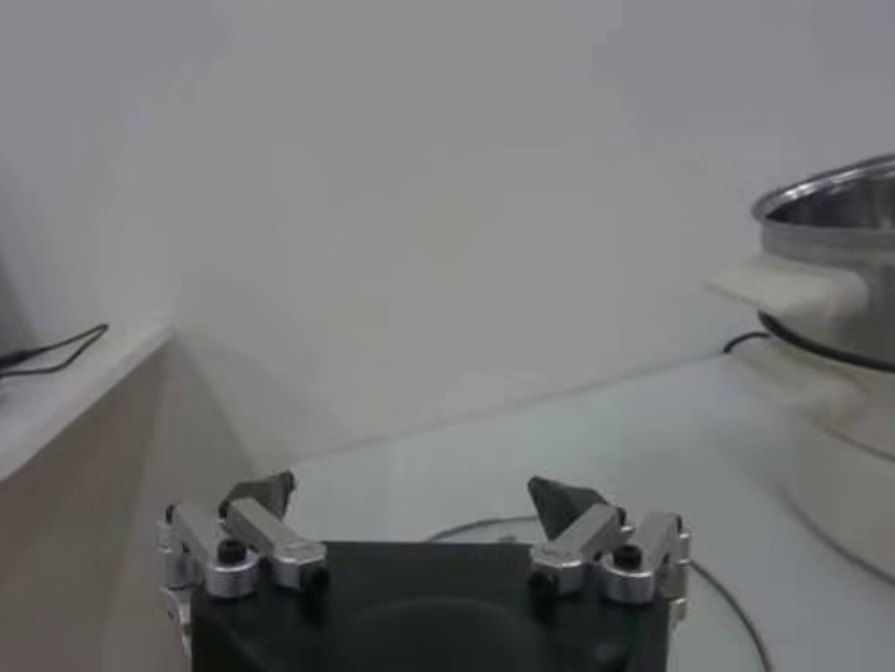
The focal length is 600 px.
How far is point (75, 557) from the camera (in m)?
0.790
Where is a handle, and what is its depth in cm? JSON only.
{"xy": [795, 291], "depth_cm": 32.3}
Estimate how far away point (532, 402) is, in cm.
70.3
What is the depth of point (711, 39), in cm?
59.6
